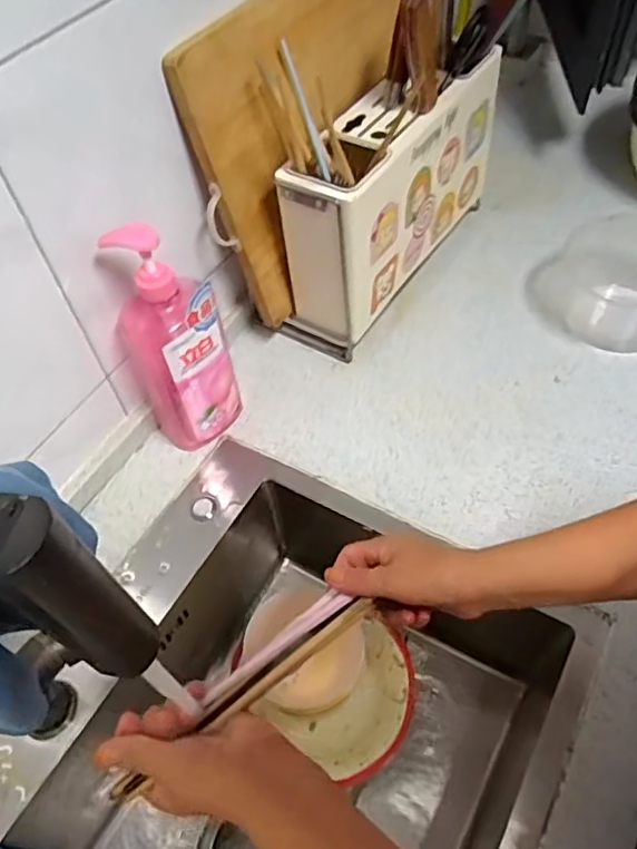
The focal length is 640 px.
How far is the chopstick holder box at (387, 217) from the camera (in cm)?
80.5
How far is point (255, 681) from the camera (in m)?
0.457
